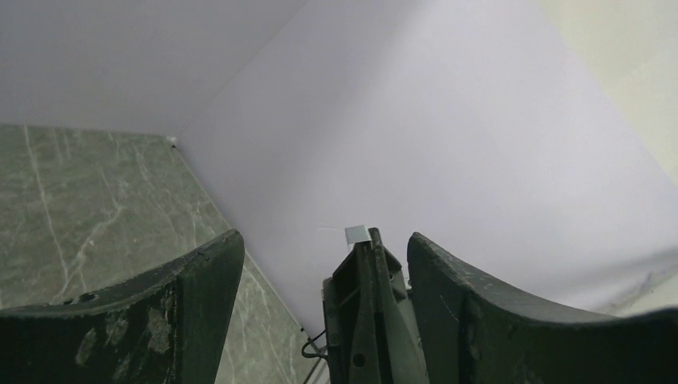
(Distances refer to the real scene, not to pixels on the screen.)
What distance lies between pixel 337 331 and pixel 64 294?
469 mm

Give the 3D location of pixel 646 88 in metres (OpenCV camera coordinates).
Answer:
(0.621, -0.213, 0.687)

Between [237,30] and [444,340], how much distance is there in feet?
2.692

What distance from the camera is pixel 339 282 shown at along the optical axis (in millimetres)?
248

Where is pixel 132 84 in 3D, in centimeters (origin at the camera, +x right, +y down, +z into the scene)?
(-41.9, -22.4, 69.6)

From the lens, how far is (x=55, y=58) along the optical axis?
21.50 inches

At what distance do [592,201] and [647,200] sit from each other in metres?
0.096

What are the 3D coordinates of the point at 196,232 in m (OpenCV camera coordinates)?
(-0.324, 0.087, 0.785)

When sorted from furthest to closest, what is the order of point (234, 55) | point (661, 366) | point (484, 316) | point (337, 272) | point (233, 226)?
point (233, 226) > point (234, 55) > point (337, 272) > point (484, 316) > point (661, 366)

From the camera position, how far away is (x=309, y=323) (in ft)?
3.011

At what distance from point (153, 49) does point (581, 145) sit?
2.877 ft

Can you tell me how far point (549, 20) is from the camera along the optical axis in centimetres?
71.0

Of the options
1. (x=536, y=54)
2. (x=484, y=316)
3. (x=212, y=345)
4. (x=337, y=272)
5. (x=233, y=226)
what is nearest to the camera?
(x=484, y=316)

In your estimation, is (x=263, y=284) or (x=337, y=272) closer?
(x=337, y=272)

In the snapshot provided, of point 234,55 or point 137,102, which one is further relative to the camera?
point 234,55

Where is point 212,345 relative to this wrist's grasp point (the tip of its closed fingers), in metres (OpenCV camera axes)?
(-0.035, 0.031, -0.039)

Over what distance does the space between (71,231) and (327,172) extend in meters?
0.521

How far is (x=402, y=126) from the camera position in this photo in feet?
2.620

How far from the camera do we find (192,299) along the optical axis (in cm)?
9.5

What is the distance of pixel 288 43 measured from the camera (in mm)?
851

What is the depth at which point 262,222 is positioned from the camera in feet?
3.031

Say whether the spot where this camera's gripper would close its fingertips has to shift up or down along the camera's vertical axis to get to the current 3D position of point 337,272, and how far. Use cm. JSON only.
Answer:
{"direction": "down", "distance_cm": 3.8}

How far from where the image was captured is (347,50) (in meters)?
0.814

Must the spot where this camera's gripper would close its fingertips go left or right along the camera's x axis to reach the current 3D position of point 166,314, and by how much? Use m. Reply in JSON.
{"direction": "left", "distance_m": 0.035}

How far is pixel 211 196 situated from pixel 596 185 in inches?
36.30

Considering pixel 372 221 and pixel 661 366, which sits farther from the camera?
pixel 372 221

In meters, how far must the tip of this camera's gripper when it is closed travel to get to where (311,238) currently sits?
0.750
